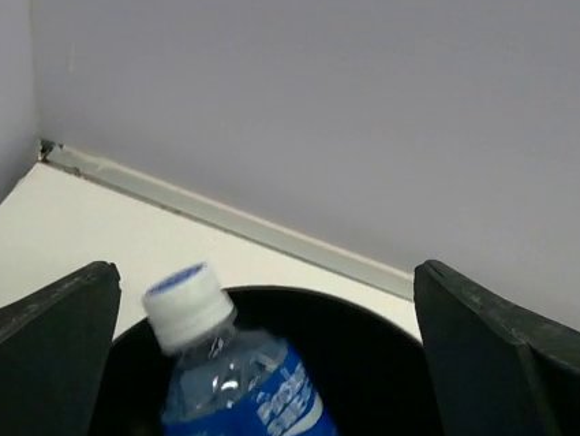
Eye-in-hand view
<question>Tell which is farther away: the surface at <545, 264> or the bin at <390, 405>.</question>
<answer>The more distant is the surface at <545, 264>.</answer>
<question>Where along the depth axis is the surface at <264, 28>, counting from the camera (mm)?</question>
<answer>Looks like 454 millimetres.</answer>
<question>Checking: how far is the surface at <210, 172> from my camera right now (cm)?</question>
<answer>It's 58.6 centimetres away.</answer>
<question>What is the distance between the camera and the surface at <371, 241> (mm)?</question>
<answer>I'd estimate 597 millimetres.</answer>
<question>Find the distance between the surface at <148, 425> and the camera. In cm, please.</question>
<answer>The depth is 26.3 centimetres.</answer>
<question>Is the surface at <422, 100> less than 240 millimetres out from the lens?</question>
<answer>no</answer>
